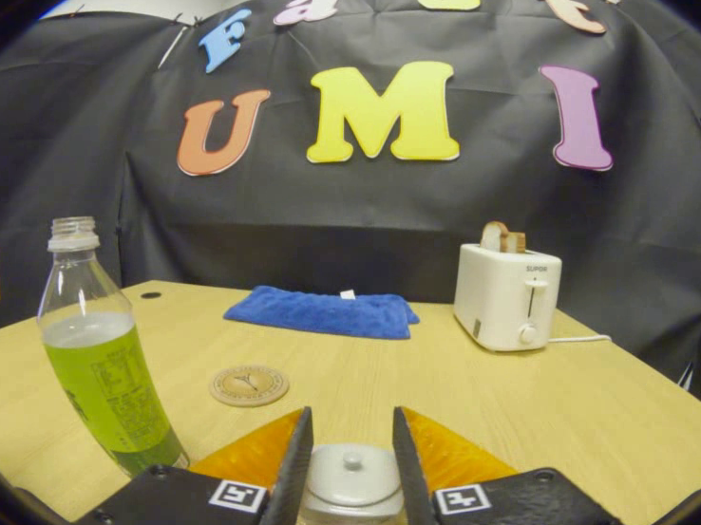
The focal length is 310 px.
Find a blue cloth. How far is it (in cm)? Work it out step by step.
Location: (320, 311)
Edge pixels: (232, 306), (419, 319)
Size in the image = √((419 - 232)² + (319 - 306)²) = 187 px
True size ≈ 37.0 cm
Distance = focal length × true size / size in the image = 310 × 37.0 / 187 = 61.3 cm
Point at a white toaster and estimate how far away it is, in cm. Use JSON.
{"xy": [507, 296], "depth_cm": 41.5}
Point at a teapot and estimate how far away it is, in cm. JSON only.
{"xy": [352, 497], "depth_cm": 11.0}
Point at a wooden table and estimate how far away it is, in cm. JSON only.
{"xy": [586, 412], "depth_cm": 25.2}
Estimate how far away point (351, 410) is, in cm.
29.5
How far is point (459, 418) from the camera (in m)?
0.279
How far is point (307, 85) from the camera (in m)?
0.681
